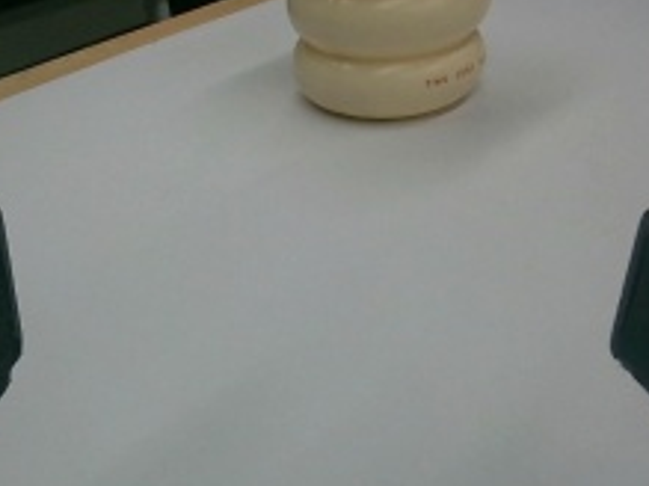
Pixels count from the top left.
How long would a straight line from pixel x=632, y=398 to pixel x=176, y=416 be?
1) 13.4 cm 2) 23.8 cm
1
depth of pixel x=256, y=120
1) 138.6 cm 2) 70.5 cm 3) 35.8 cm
3
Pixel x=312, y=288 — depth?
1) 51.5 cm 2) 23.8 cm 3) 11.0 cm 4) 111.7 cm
2
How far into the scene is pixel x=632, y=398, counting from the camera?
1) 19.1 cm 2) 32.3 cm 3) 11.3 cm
1
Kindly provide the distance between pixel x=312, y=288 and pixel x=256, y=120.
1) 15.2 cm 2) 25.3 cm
1
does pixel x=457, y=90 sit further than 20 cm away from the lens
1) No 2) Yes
2
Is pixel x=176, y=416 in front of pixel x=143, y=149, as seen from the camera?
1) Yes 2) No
1
